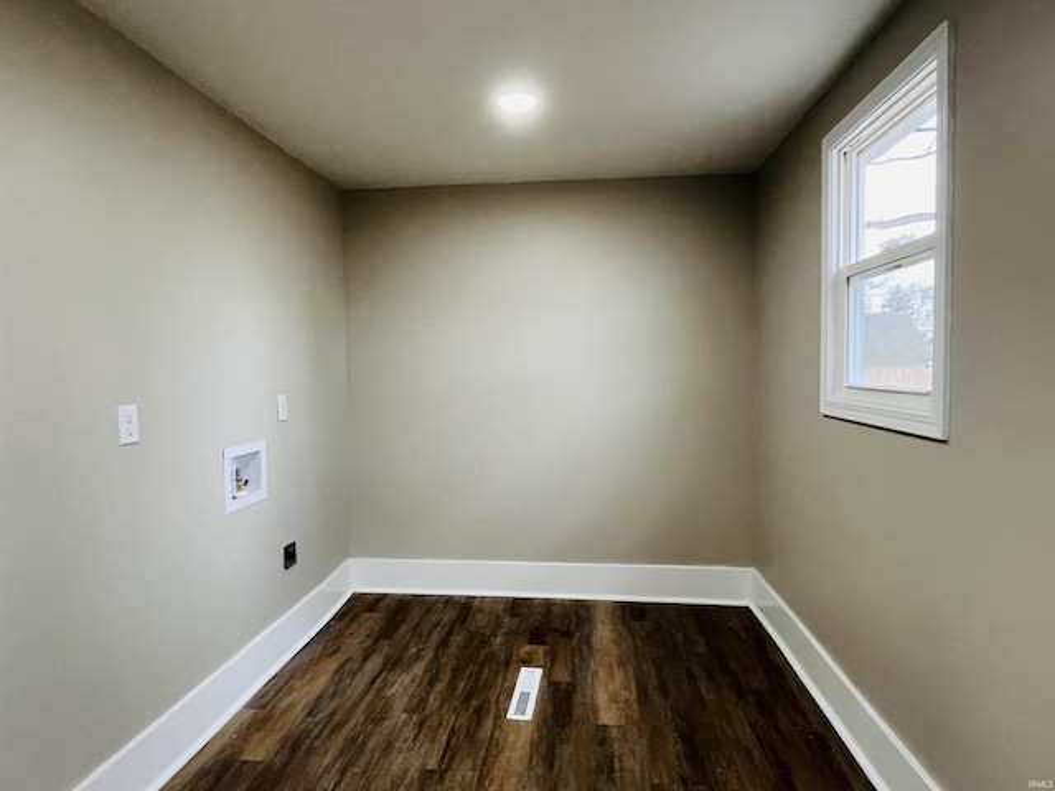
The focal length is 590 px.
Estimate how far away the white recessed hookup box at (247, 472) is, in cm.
244.9
